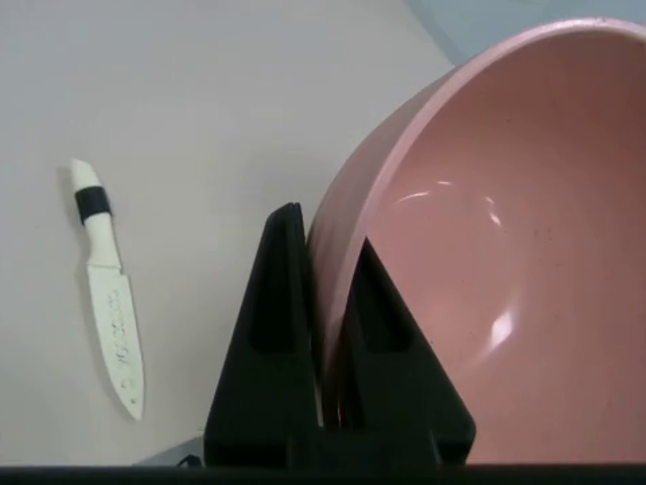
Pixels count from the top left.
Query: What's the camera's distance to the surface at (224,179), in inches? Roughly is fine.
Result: 13 in.
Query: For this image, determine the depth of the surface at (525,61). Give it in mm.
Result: 116 mm.
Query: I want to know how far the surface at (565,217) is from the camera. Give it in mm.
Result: 163 mm.
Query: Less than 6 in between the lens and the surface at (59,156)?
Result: Nope.
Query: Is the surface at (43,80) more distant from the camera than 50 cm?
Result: Nope.
